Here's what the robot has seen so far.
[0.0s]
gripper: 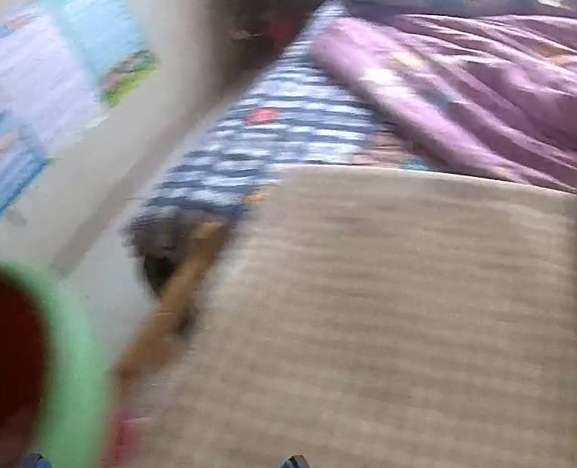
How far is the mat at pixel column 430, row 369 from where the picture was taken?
The mat at pixel column 430, row 369 sits about 21.8 centimeters away.
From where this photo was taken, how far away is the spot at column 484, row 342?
Close to 22.5 centimeters.
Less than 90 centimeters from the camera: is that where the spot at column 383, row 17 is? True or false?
False.
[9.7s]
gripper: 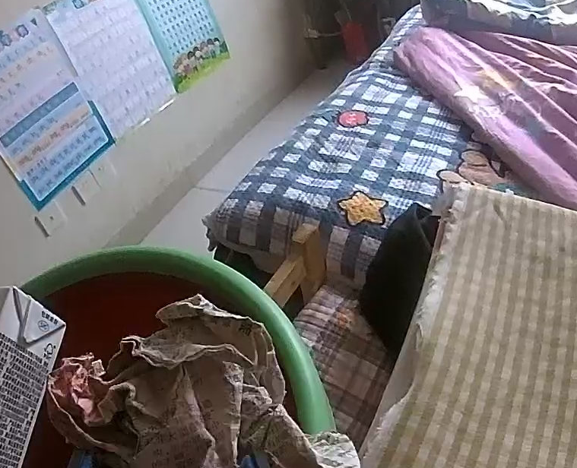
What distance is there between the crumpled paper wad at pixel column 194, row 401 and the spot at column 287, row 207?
It comes to 78.2 centimeters.
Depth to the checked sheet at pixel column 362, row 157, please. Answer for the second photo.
Looks like 98.7 centimeters.
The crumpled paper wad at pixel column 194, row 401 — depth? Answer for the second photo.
It's 10.7 centimeters away.
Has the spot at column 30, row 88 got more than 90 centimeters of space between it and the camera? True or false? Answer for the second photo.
True.
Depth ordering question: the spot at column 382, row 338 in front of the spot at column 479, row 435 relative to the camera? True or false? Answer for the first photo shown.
False.
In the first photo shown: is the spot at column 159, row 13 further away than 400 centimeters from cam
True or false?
False.
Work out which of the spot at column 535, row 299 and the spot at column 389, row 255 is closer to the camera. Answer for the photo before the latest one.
The spot at column 535, row 299, I think.
